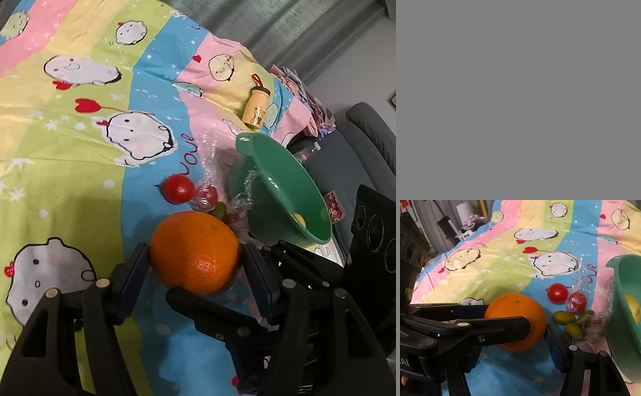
For this image, determine the depth of pixel <437, 226>.
a. 118 centimetres b. 66 centimetres c. 36 centimetres d. 214 centimetres

a

Which is further off, pixel <428, 259> or the red tomato at <557, 293>?
a. pixel <428, 259> b. the red tomato at <557, 293>

a

I want to know how far the orange at <516, 310> is from the camera.
a. 16 centimetres b. 45 centimetres c. 10 centimetres d. 27 centimetres

c

Measured from the camera, is the wrapped red fruit at <577, 302> farther than the floor cleaner at <446, 222>?
a. Yes b. No

b

Who's closer to the camera, pixel <511, 200> or pixel <528, 237>?
a. pixel <528, 237> b. pixel <511, 200>

a

Pixel <524, 302> is how far from the camera?
a. 11 centimetres b. 7 centimetres

a

At what distance from the camera does pixel <485, 226> appear?
a. 49 centimetres b. 81 centimetres c. 135 centimetres

a

